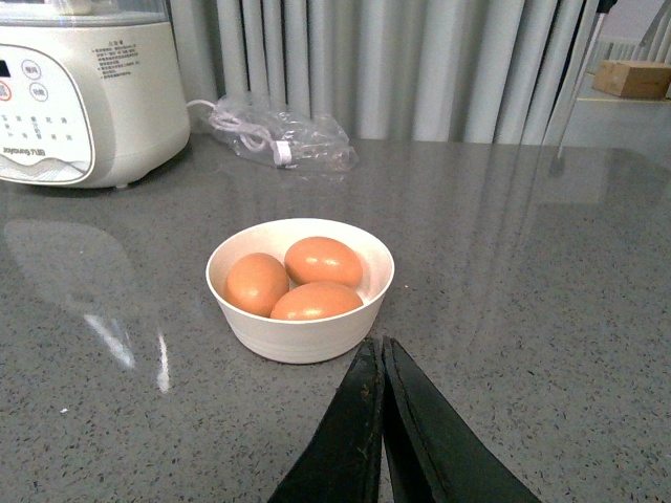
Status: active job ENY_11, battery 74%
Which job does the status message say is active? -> ENY_11
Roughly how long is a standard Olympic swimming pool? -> An Olympic swimming pool is 50 metres long.
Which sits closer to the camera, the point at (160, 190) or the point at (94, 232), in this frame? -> The point at (94, 232)
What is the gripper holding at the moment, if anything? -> Nothing
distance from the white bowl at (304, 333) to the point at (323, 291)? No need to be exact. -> 3 centimetres
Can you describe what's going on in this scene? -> A white bowl with three brown, egg-like objects sits on a dark speckled surface, with the dark tips of a gripper pointing towards it from below. Behind it are a cream-coloured appliance with buttons and a clear plastic bag with something white in it. Pale vertical folds or panels run across the background, and a brown box is visible at the upper right.
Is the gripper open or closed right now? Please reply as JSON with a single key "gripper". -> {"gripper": "closed"}
